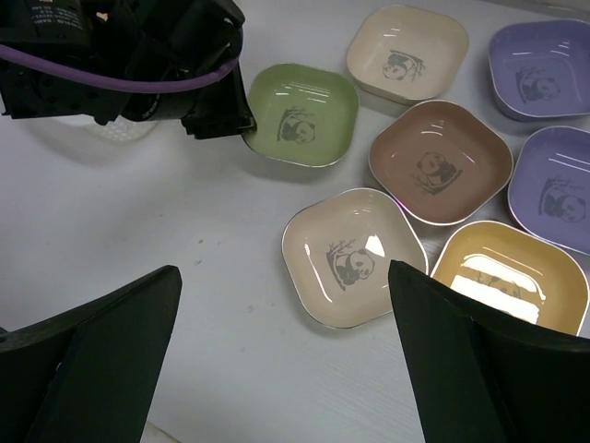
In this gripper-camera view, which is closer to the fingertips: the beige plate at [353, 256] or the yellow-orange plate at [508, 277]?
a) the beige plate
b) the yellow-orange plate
a
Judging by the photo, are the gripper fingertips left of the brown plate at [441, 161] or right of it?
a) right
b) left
b
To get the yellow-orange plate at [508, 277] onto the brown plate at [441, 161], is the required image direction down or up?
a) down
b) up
b
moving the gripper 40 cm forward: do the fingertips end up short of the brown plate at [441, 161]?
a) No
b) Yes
a
